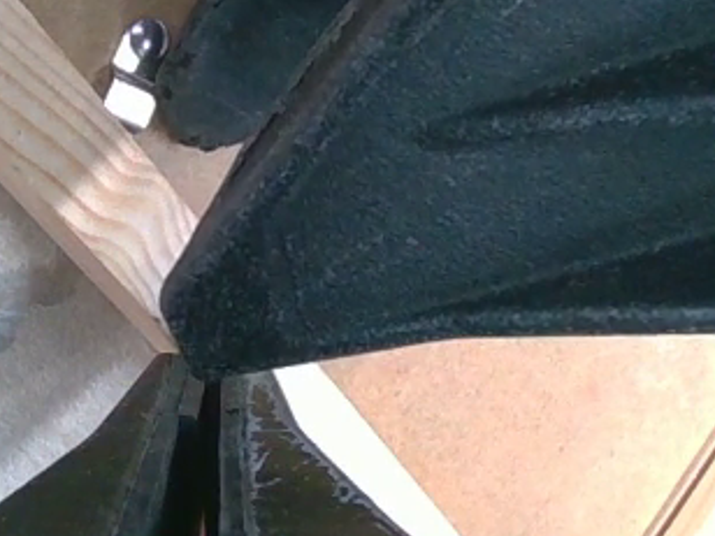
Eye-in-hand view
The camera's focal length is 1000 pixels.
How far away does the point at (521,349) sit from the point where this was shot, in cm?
21.1 cm.
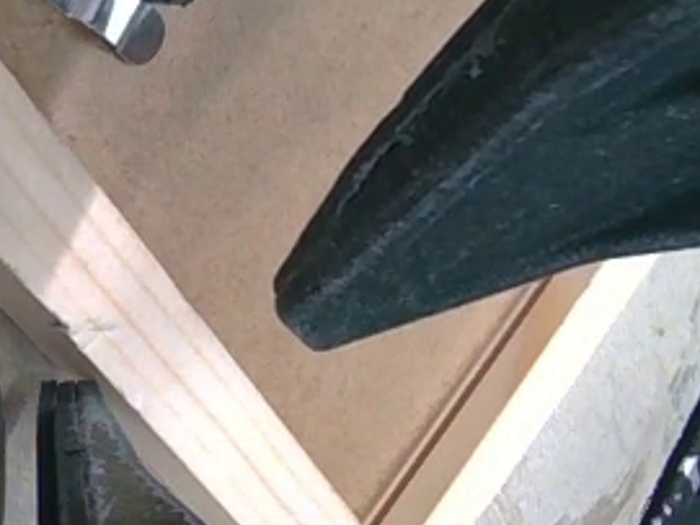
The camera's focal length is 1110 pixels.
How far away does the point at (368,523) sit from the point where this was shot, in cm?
20.0 cm.
